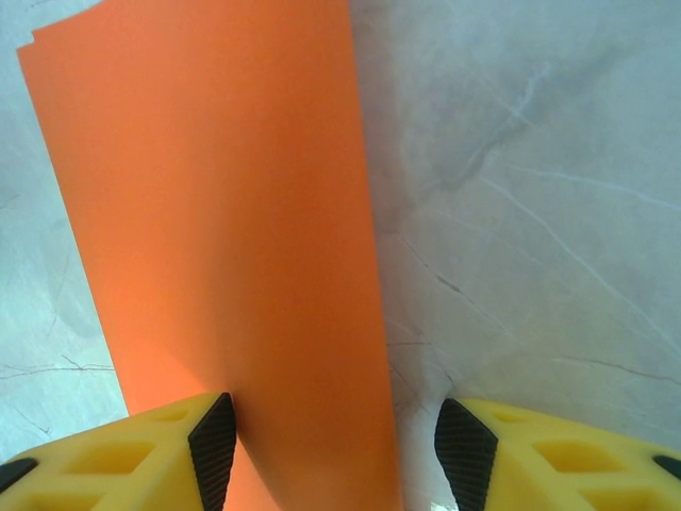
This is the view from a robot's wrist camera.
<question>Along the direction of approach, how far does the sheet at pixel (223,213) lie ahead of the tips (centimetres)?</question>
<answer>Still 1.3 centimeters.</answer>
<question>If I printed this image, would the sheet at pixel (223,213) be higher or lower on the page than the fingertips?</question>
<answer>The sheet at pixel (223,213) is higher in the image.</answer>
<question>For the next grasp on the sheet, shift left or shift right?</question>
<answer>Left, as far as I can tell.</answer>
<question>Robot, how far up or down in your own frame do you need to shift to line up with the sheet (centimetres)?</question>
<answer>Should be 4.2 centimeters up.</answer>
